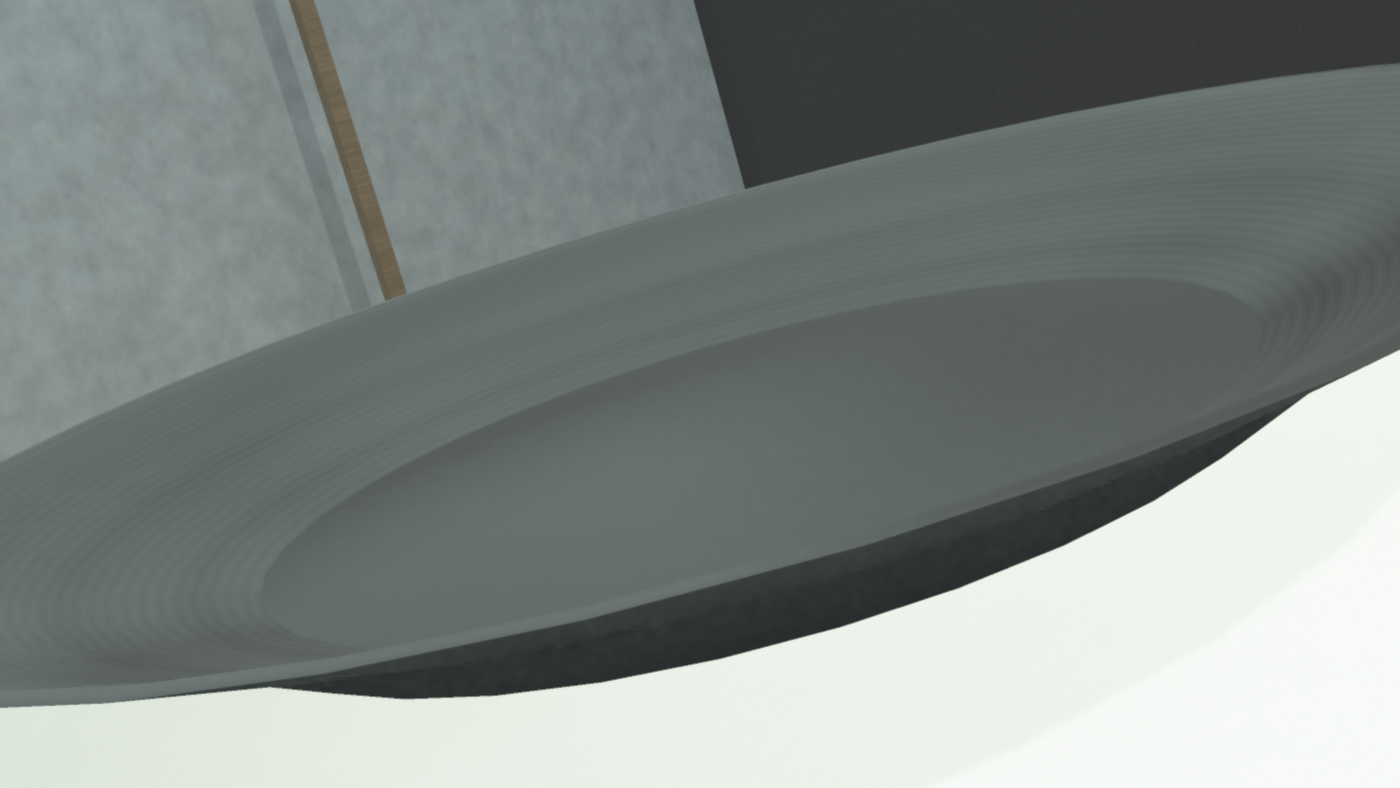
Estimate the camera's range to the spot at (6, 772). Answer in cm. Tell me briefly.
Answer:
Maybe 20 cm.
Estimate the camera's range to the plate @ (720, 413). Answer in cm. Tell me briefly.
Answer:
Maybe 25 cm.
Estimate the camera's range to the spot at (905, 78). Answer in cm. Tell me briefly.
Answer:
Maybe 418 cm.
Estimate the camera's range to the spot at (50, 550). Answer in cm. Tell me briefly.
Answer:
Maybe 23 cm.
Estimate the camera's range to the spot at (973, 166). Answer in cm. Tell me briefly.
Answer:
Maybe 31 cm.
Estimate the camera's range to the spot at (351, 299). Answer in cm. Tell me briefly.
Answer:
Maybe 363 cm.
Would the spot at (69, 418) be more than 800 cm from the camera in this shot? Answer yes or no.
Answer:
no
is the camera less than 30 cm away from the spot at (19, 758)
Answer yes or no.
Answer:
yes
